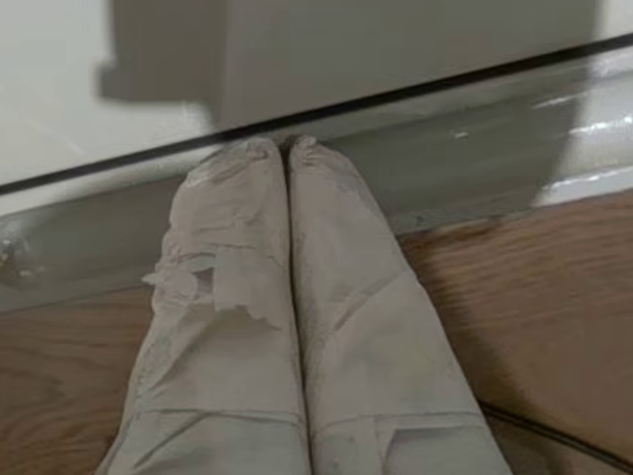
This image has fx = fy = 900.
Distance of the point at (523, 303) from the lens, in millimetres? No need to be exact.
752 millimetres
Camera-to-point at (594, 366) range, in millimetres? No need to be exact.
760 millimetres
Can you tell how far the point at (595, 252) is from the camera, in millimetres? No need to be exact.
742 millimetres
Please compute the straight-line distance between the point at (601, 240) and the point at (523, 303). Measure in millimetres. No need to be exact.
78 millimetres
